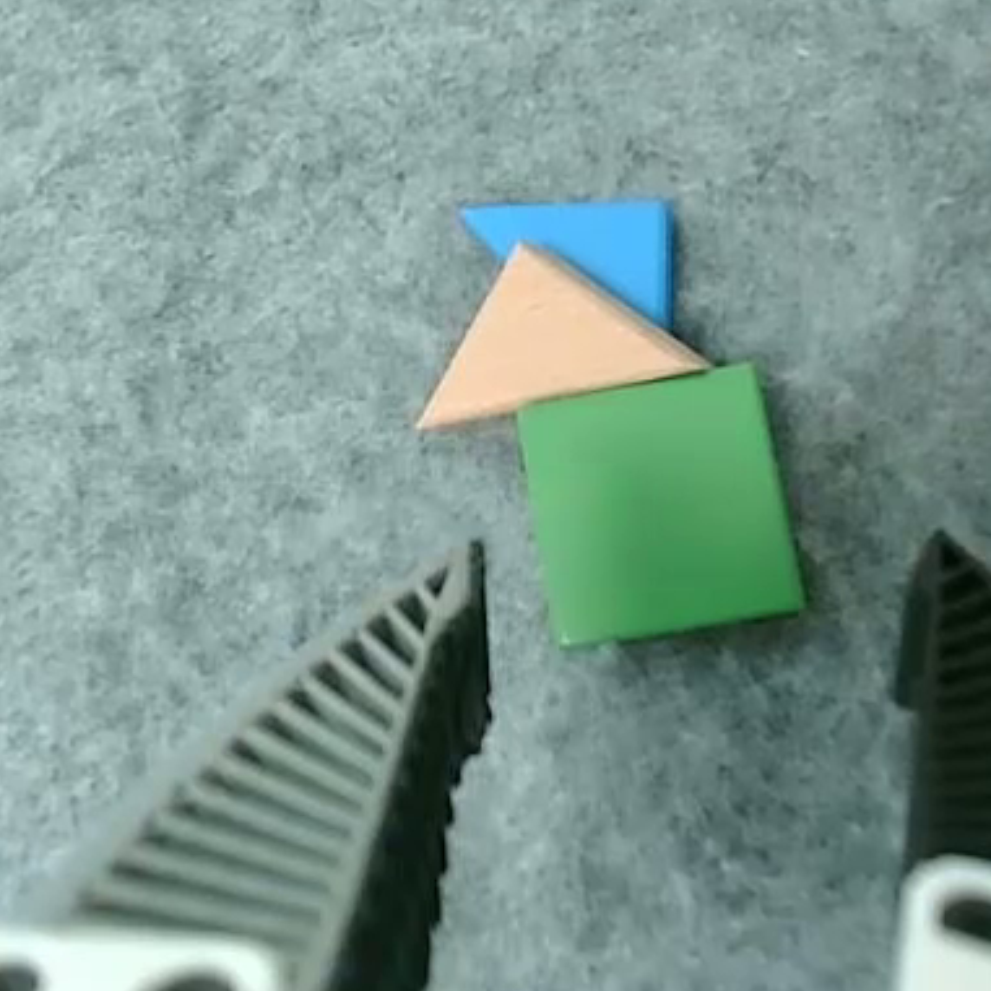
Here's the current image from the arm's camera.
Answer: to be horizontally centred in the photo, the green square moves left.
From the tan triangle at 544,339, the spot where the blue triangle at 615,243 is lies, in the camera's frame, 9 mm right, 14 mm up and 10 mm forward.
Looking at the image, the green square is positioned relative to the blue triangle at 615,243 in this vertical direction: down.
